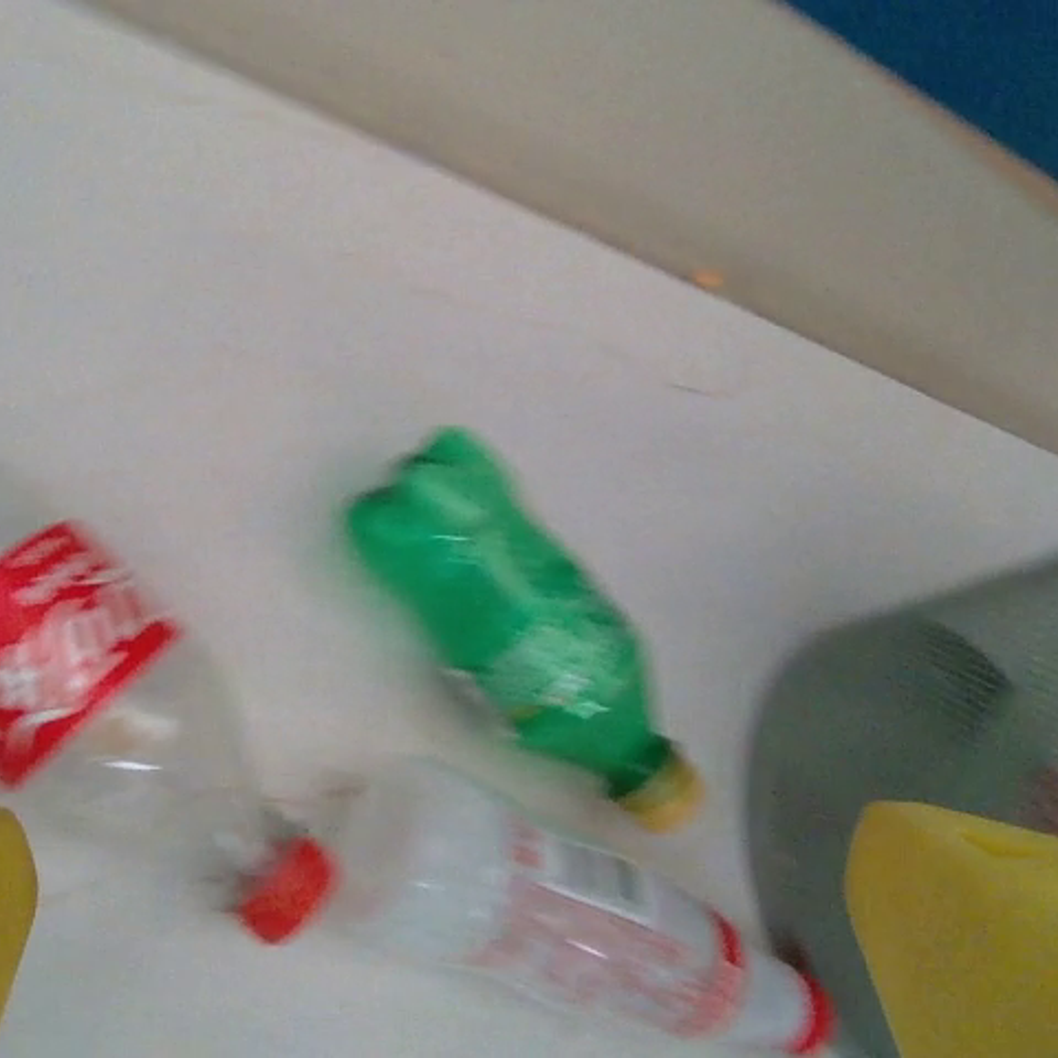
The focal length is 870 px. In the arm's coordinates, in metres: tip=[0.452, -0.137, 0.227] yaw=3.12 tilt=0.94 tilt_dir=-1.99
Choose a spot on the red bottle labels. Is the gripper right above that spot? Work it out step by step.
Red bottle labels: at (27, 651)
Going straight down, the gripper lands at: (129, 871)
Offset right in the picture: about -0.040 m
Offset up in the picture: about 0.049 m
Picture right, in the arm's axes = (cos(yaw), sin(yaw)) = (cos(3.12), sin(3.12)) = (-1.000, 0.022)
Picture up, in the arm's axes = (-sin(yaw), cos(yaw)) = (-0.022, -1.000)
Move = offset right * picture right + offset up * picture up = -0.040 * (-1.000, 0.022) + 0.049 * (-0.022, -1.000) = (0.039, -0.050) m
Goal = tip + move = (0.452, -0.137) + (0.039, -0.050) = (0.491, -0.187) m
Length of the move = sqrt(0.039^2 + (-0.050)^2) = 0.063 m
Lined up (within 0.02 m)? 0.063 >= 0.02, so no
